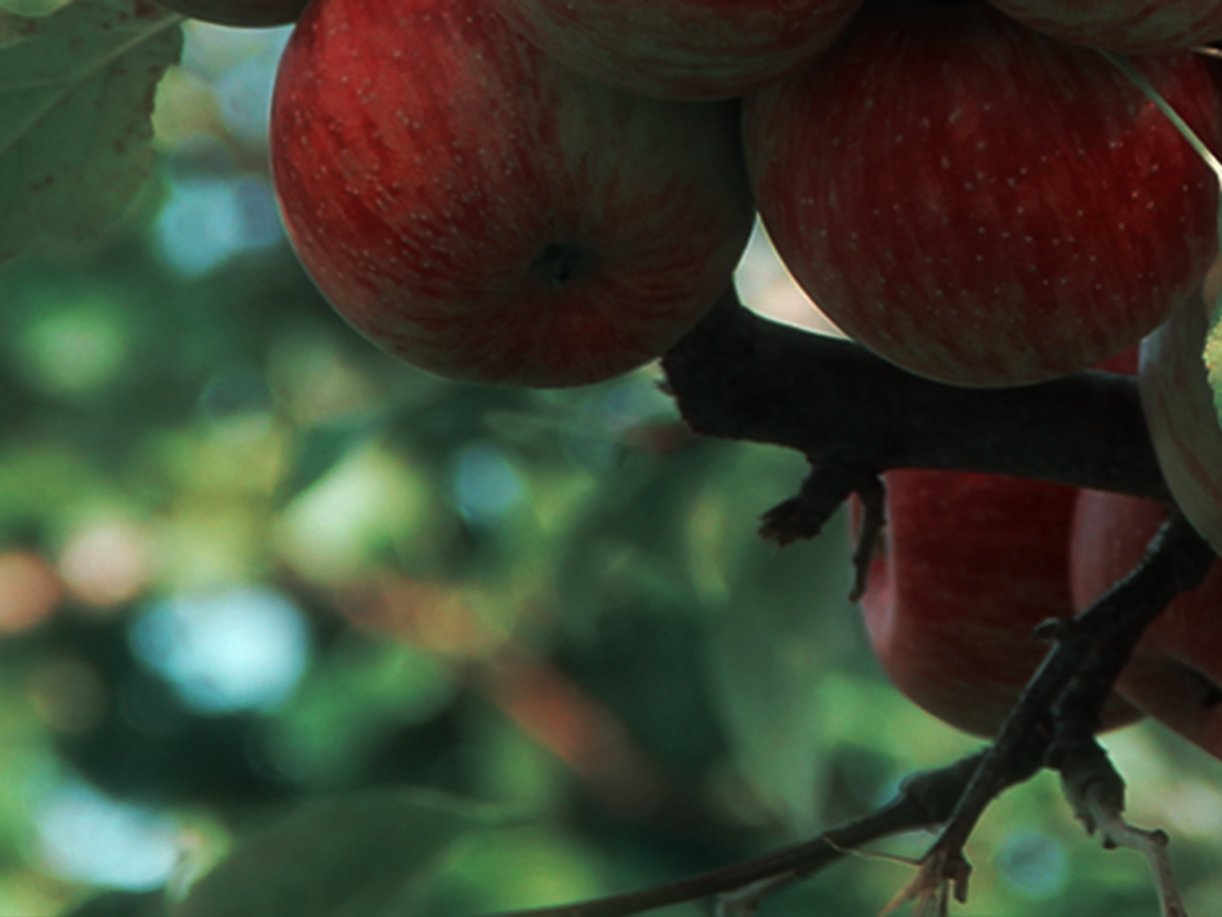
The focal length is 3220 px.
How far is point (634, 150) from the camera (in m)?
0.479
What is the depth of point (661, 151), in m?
0.483
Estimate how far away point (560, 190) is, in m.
0.479
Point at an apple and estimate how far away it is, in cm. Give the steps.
Location: (971, 591)
Edge pixels: (966, 472), (977, 734)
Size in pixels = sqrt((977 - 966)^2 + (734 - 472)^2) = 262 px
Actual size ≈ 5.0 cm
Distance from the camera = focal length * actual size / size in pixels = 3220 * 5.0 / 262 = 61.5 cm
